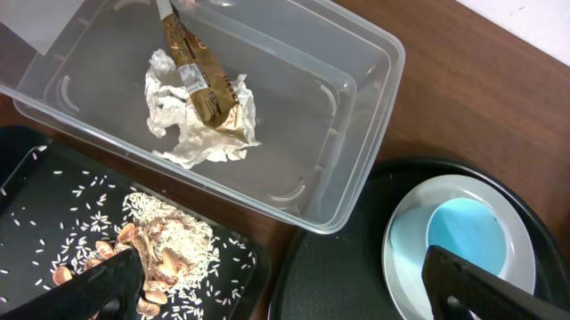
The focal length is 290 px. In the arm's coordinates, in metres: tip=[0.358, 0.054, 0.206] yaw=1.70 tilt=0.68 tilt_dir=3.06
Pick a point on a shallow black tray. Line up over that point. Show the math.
Shallow black tray: at (331, 284)
Spot straight below the gripper: (249, 234)
Gap right in the picture ≈ 0.088 m
Gap up in the picture ≈ -0.052 m
Picture right, in the arm's axes = (cos(yaw), sin(yaw)) = (cos(1.70), sin(1.70)) = (-0.129, 0.992)
Picture up, in the arm's axes = (-sin(yaw), cos(yaw)) = (-0.992, -0.129)
Move = gap right × picture right + gap up × picture up = 0.088 × (-0.129, 0.992) + (-0.052) × (-0.992, -0.129) = (0.040, 0.094) m
Goal = tip + move = (0.358, 0.054) + (0.040, 0.094) = (0.398, 0.148) m
Length of the move = √(0.040² + 0.094²) = 0.102 m
Lined up already (within 0.02 m)? 0.102 ≥ 0.02, so no
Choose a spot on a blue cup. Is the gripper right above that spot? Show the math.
Blue cup: at (458, 226)
Spot straight below the gripper: (249, 234)
Gap right in the picture ≈ 0.202 m
Gap up in the picture ≈ 0.010 m
Picture right, in the arm's axes = (cos(yaw), sin(yaw)) = (cos(1.70), sin(1.70)) = (-0.129, 0.992)
Picture up, in the arm's axes = (-sin(yaw), cos(yaw)) = (-0.992, -0.129)
Move = gap right × picture right + gap up × picture up = 0.202 × (-0.129, 0.992) + 0.010 × (-0.992, -0.129) = (-0.036, 0.199) m
Goal = tip + move = (0.358, 0.054) + (-0.036, 0.199) = (0.322, 0.253) m
Length of the move = √((-0.036)² + 0.199²) = 0.202 m
Lined up (within 0.02 m)? 0.202 ≥ 0.02, so no
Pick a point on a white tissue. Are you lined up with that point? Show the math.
White tissue: at (205, 145)
Spot straight below the gripper: (249, 234)
Gap right in the picture ≈ -0.046 m
Gap up in the picture ≈ 0.082 m
Picture right, in the arm's axes = (cos(yaw), sin(yaw)) = (cos(1.70), sin(1.70)) = (-0.129, 0.992)
Picture up, in the arm's axes = (-sin(yaw), cos(yaw)) = (-0.992, -0.129)
Move = gap right × picture right + gap up × picture up = -0.046 × (-0.129, 0.992) + 0.082 × (-0.992, -0.129) = (-0.075, -0.056) m
Goal = tip + move = (0.358, 0.054) + (-0.075, -0.056) = (0.283, -0.002) m
Length of the move = √((-0.075)² + (-0.056)²) = 0.094 m
Lined up (within 0.02 m)? 0.094 ≥ 0.02, so no
